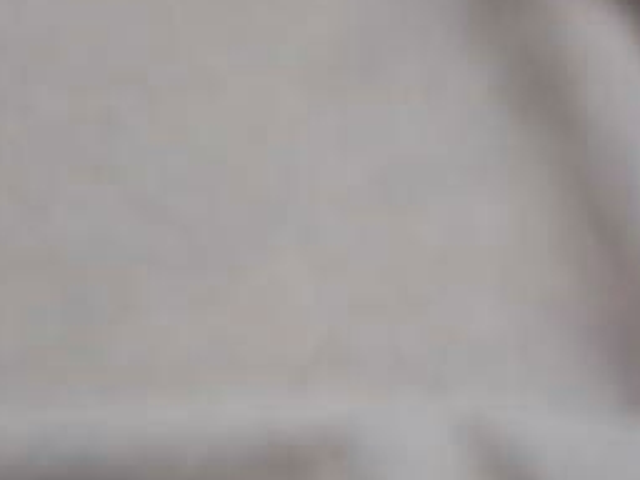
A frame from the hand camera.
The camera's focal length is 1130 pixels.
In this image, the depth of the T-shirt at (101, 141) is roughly 8.1 in.
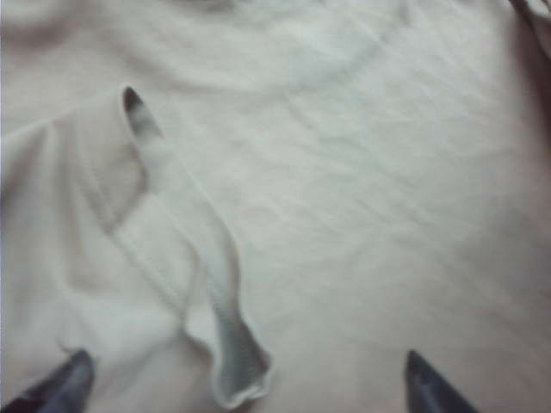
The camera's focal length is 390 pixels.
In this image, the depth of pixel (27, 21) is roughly 6.6 in.
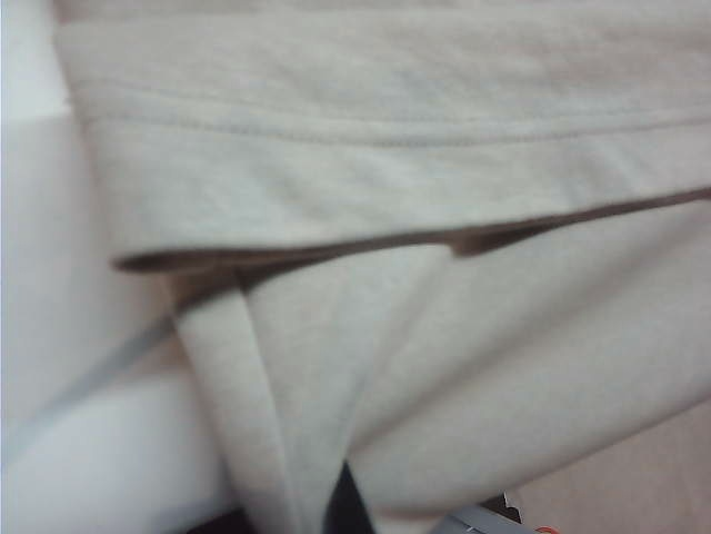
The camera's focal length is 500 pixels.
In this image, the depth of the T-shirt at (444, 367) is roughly 4.6 in.
